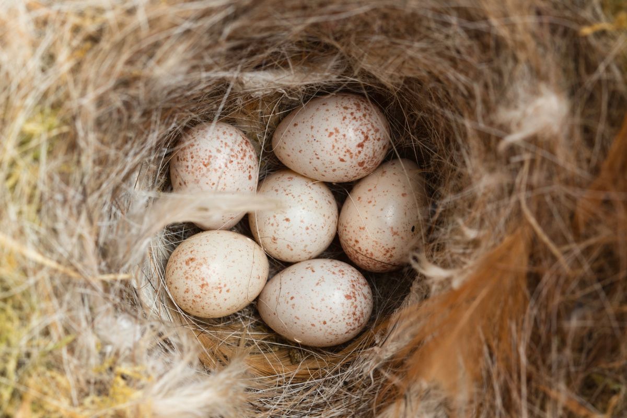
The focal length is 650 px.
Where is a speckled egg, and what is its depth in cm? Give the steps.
Position in the image: (333, 138)
Edges: (272, 144), (389, 132)
Apparent size = √((389 − 272)² + (144 − 132)²) = 118 px
Physical size ≈ 1.6 cm
Depth = focal length × physical size / apparent size = 650 × 1.6 / 118 = 8.8 cm
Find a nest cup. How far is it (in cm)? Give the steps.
Position in the image: (247, 321)
Edges: (267, 384), (347, 66)
Apparent size = √((347 − 267)² + (384 − 66)²) = 328 px
Physical size ≈ 4.6 cm
Depth = focal length × physical size / apparent size = 650 × 4.6 / 328 = 9.1 cm
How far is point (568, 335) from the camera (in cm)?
7.0
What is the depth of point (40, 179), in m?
0.069
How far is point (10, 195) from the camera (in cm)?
6.8
